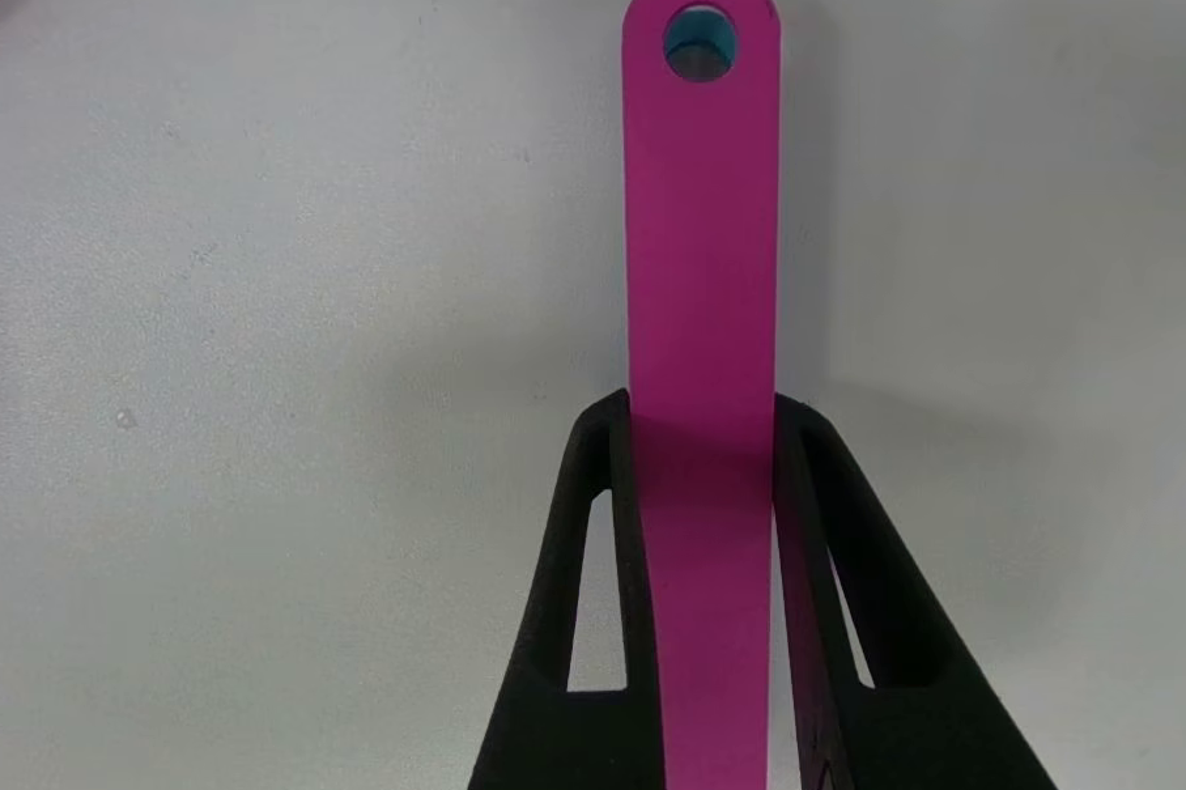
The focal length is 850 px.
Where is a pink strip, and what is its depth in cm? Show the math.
Position in the image: (702, 257)
Edges: (630, 414), (774, 414)
Size in pixels = 774 - 630 = 144 px
Actual size ≈ 1.9 cm
Distance = focal length × actual size / size in pixels = 850 × 1.9 / 144 = 11.2 cm
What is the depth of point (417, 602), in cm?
13.5
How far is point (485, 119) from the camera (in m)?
0.118
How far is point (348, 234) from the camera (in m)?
0.121
